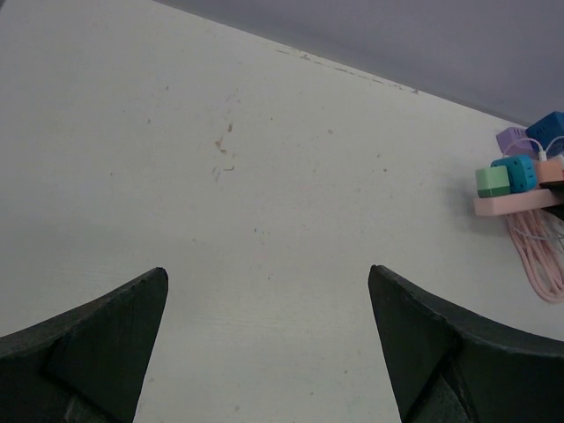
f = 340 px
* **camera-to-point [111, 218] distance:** 0.385m.
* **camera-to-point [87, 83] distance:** 0.437m.
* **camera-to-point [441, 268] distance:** 0.520m.
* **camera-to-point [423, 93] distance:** 0.669m.
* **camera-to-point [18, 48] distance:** 0.424m.
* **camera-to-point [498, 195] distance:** 0.543m.
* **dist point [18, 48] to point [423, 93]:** 0.650m.
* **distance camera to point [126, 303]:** 0.108m.
